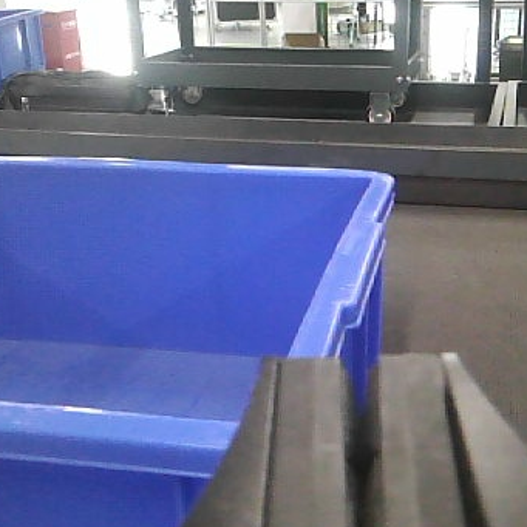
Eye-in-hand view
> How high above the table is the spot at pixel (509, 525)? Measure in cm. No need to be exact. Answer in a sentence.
Relative to the table, the height of the spot at pixel (509, 525) is 30 centimetres.
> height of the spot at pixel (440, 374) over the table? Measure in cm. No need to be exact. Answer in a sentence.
Measured up from the table, the spot at pixel (440, 374) is at 29 centimetres.
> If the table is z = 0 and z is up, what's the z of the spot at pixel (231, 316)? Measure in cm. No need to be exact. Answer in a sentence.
Measured up from the table, the spot at pixel (231, 316) is at 3 centimetres.
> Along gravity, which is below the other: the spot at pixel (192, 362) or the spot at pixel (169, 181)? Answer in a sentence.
Of the spot at pixel (192, 362) and the spot at pixel (169, 181), the spot at pixel (192, 362) is lower.
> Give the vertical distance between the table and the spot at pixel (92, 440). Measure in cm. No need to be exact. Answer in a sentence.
Relative to the table, the height of the spot at pixel (92, 440) is 17 centimetres.
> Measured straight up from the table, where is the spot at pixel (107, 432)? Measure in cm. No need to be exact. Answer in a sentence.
Relative to the table, the height of the spot at pixel (107, 432) is 17 centimetres.
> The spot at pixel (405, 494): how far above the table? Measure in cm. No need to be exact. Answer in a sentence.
The spot at pixel (405, 494) is 29 centimetres above the table.
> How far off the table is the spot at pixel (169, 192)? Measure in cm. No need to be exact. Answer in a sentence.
Relative to the table, the height of the spot at pixel (169, 192) is 14 centimetres.
